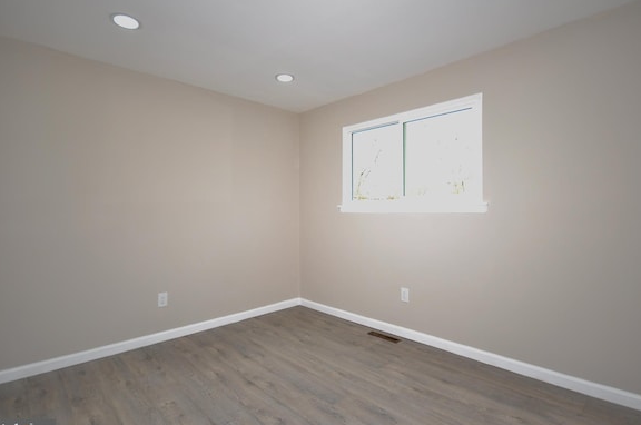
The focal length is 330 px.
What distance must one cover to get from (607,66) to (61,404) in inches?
158

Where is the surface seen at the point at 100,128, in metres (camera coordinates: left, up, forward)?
(1.80, 0.69, 2.79)

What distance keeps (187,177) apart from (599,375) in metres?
3.59

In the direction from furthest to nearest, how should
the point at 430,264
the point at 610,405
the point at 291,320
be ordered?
1. the point at 291,320
2. the point at 430,264
3. the point at 610,405

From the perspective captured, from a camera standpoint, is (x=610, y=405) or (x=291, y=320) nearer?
(x=610, y=405)

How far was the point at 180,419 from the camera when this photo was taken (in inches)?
77.6

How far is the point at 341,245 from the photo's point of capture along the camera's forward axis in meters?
3.75

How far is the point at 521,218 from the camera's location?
2353mm

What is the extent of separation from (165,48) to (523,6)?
98.3 inches

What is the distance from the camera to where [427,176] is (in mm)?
3041

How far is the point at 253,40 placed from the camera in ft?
7.96

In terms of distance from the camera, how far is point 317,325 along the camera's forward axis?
11.4ft

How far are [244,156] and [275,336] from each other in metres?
1.93

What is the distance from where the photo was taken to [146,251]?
10.0ft

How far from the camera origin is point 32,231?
2.53 metres

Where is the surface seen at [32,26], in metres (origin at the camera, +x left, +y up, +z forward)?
(1.92, 1.25, 2.27)

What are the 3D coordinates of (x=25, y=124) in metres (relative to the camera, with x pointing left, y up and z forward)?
(2.15, 0.65, 2.50)

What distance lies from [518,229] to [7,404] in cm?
356

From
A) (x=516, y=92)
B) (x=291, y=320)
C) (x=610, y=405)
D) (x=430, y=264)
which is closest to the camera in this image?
(x=610, y=405)

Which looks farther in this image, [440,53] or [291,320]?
[291,320]

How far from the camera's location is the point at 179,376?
2477 millimetres

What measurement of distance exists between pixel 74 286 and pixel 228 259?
1.32 metres

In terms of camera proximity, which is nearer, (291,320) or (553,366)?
(553,366)
